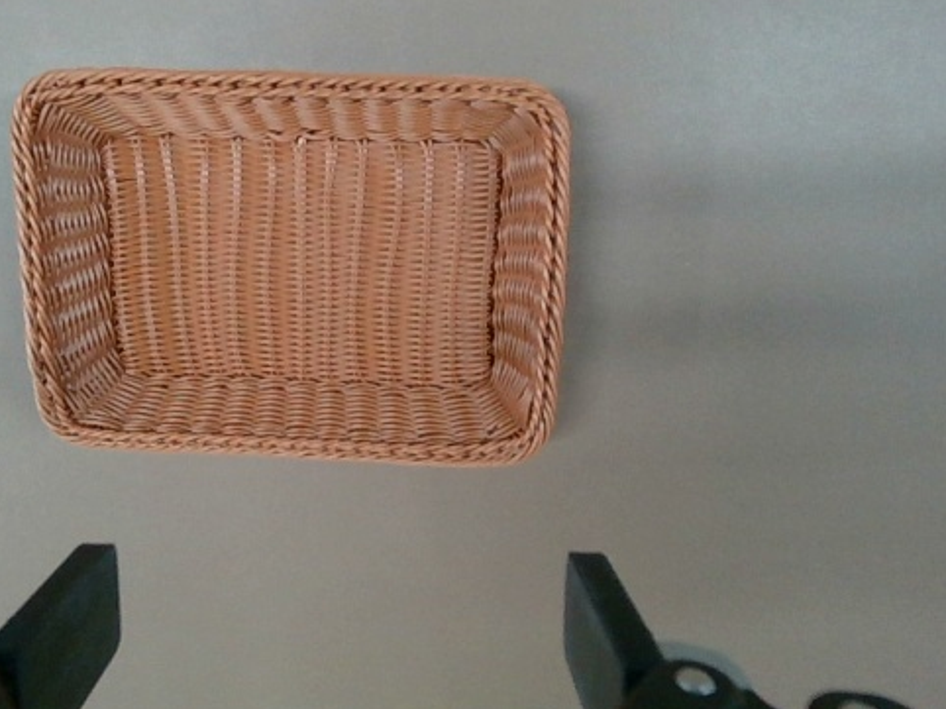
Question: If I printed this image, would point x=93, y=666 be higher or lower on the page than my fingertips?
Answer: lower

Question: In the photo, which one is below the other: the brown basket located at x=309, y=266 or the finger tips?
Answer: the finger tips

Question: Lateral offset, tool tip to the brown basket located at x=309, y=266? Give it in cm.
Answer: left 4.8

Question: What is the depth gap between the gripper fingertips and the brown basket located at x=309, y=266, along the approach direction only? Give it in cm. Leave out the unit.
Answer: 38.1

